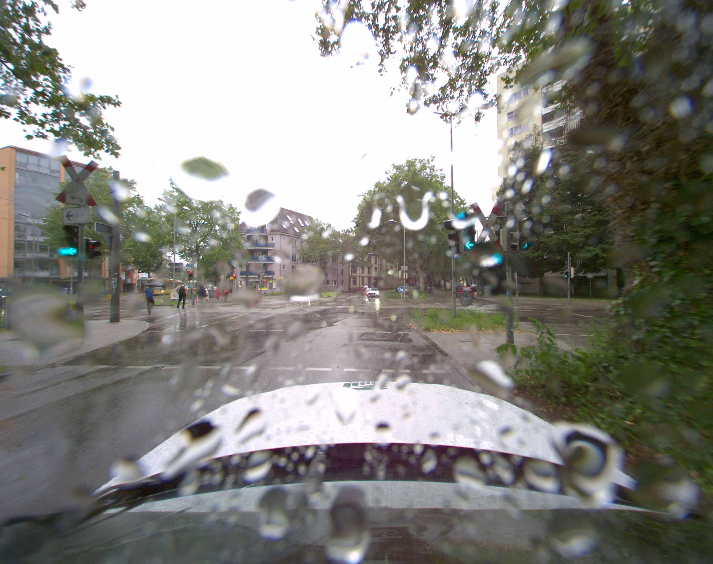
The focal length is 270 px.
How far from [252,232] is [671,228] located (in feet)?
184

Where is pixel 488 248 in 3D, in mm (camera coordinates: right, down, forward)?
(3115, -765, 6541)

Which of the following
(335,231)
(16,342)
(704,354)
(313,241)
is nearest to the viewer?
(704,354)

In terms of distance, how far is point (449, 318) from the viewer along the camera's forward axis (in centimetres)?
1039

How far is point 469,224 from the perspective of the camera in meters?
6.51

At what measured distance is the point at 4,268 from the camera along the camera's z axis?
41.9 metres

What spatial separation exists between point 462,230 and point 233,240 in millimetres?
39817

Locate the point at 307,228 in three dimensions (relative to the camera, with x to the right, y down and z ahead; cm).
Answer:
(-1082, -1032, 5384)

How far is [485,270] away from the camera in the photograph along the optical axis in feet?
129

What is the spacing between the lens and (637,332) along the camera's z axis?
8.71ft

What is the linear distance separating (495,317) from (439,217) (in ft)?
15.9

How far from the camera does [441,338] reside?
727 centimetres

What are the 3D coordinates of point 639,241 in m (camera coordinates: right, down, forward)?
(23.89, -3.31, 22.92)

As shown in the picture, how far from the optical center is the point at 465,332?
331 inches

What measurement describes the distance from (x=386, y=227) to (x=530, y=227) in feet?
96.4

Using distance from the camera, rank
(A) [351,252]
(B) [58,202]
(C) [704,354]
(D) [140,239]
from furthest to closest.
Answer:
(A) [351,252]
(D) [140,239]
(B) [58,202]
(C) [704,354]

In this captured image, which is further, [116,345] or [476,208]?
[116,345]

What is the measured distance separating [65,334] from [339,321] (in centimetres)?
917

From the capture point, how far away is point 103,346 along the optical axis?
6.95 m

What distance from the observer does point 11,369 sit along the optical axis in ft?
16.0

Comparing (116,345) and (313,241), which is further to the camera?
(313,241)

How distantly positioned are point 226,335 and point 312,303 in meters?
21.4

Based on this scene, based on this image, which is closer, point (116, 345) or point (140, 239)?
point (116, 345)
